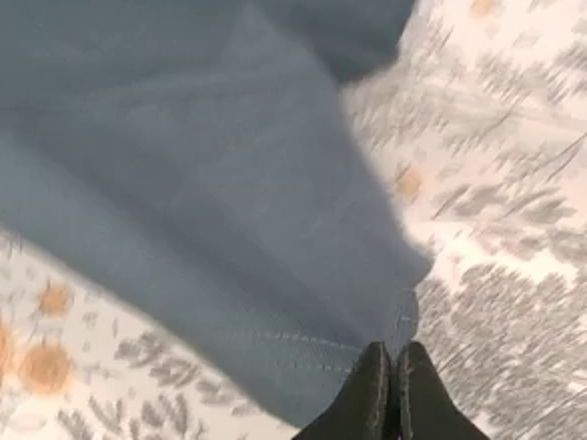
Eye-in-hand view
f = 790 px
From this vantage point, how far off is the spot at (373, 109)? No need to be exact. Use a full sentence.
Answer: The image puts the spot at (373, 109) at a depth of 408mm.
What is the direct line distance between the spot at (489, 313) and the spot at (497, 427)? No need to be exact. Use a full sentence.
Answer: Between the spot at (489, 313) and the spot at (497, 427), the distance is 56mm.
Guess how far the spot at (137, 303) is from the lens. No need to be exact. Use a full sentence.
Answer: Relative to the camera, the spot at (137, 303) sits at a depth of 420mm.
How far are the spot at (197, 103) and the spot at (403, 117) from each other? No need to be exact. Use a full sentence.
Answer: A straight line from the spot at (197, 103) to the spot at (403, 117) would be 107mm long.
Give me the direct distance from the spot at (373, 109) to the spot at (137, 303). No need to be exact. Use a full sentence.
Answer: In the real scene, the spot at (373, 109) and the spot at (137, 303) are separated by 158mm, point to point.
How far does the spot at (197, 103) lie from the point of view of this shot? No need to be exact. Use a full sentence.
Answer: Looking through the camera, the spot at (197, 103) is about 420mm away.
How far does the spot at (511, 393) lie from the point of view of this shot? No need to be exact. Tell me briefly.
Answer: From the lens, the spot at (511, 393) is about 374mm away.
